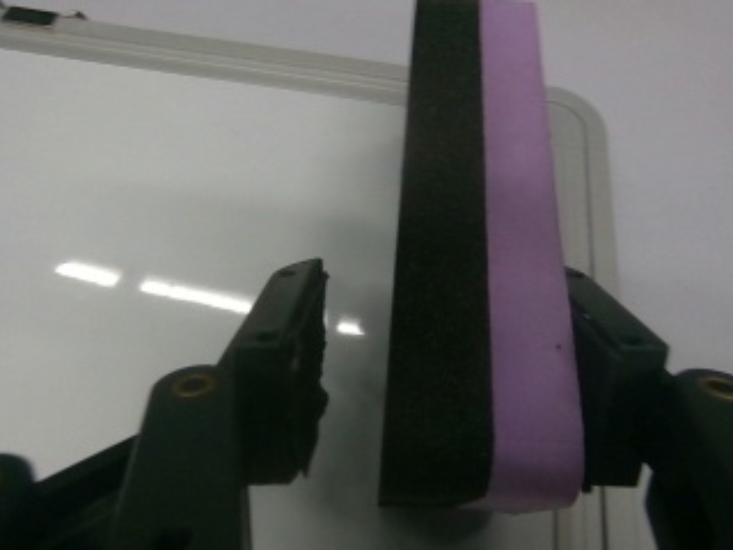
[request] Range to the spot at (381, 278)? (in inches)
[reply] 5.3 inches
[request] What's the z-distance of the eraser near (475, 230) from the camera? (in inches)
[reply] 2.9 inches
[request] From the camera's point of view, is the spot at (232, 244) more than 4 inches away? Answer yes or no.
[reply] Yes
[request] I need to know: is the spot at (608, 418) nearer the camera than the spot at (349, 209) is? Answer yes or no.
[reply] Yes
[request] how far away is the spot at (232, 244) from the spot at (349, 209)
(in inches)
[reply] 1.4 inches
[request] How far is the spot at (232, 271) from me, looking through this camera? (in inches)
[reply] 5.3 inches
